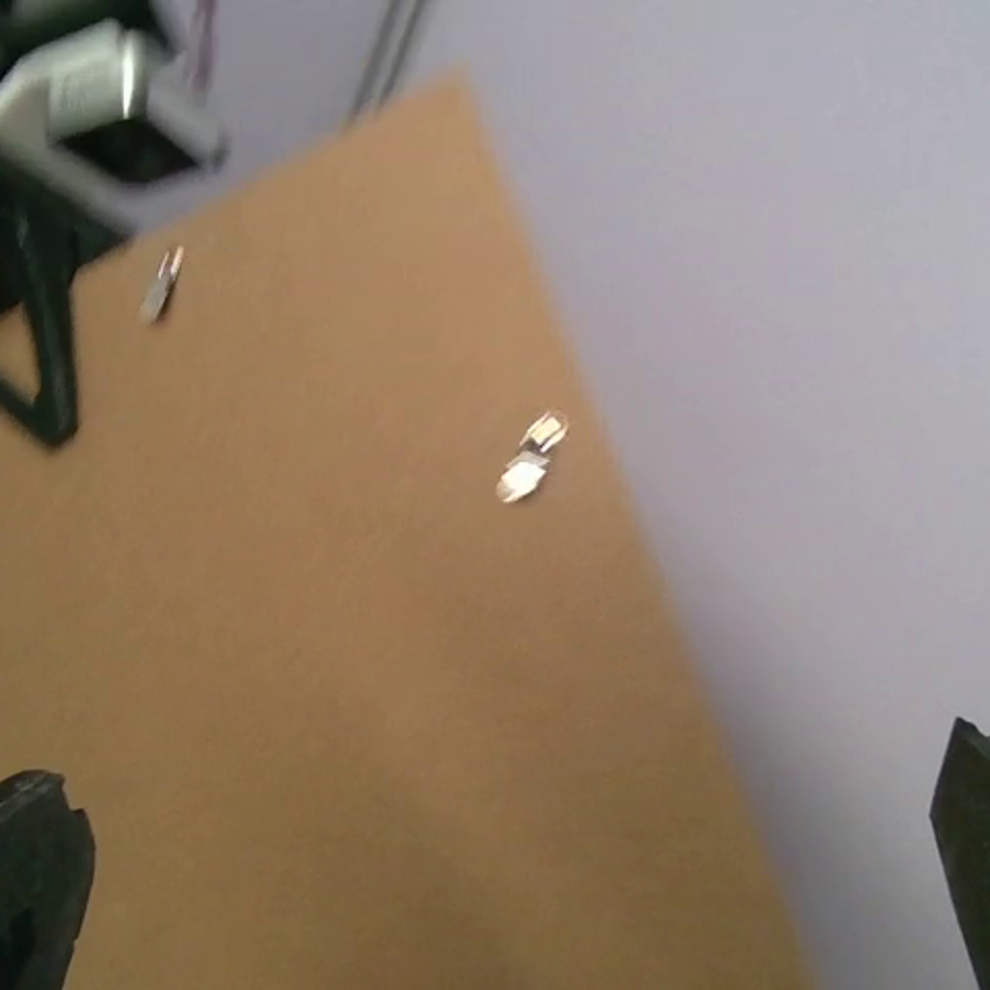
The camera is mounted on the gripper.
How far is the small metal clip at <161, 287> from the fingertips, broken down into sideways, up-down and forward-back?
left by 114 mm, then up by 12 mm, then forward by 212 mm
